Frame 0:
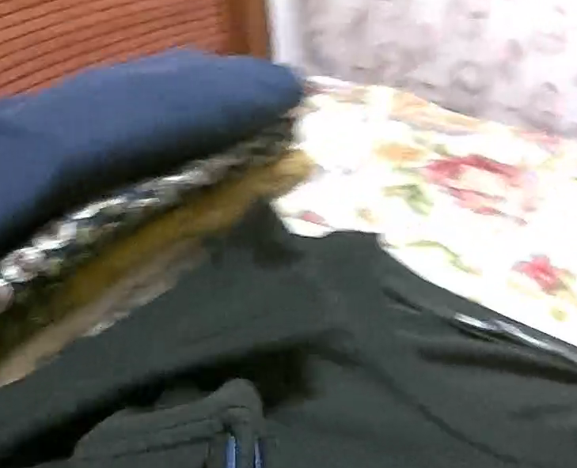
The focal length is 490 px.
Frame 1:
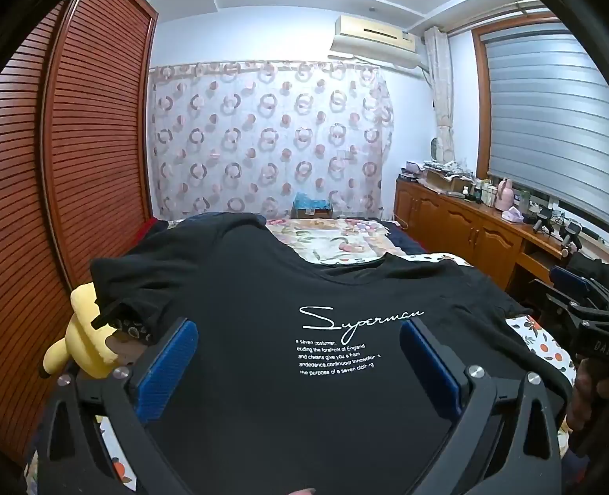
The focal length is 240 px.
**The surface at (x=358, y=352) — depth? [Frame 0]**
roughly 20.9 cm

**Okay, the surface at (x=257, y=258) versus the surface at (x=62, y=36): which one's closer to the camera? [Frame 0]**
the surface at (x=257, y=258)

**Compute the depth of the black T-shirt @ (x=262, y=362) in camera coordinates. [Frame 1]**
roughly 23.6 cm

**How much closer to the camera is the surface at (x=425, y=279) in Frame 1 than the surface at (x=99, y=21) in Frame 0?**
43.6 cm

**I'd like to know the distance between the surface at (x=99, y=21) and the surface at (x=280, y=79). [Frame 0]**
roughly 75.7 cm

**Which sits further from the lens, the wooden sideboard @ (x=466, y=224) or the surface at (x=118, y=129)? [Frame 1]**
the wooden sideboard @ (x=466, y=224)

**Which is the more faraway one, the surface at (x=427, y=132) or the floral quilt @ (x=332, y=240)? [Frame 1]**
the surface at (x=427, y=132)

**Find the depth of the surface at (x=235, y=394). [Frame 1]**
roughly 19.6 cm

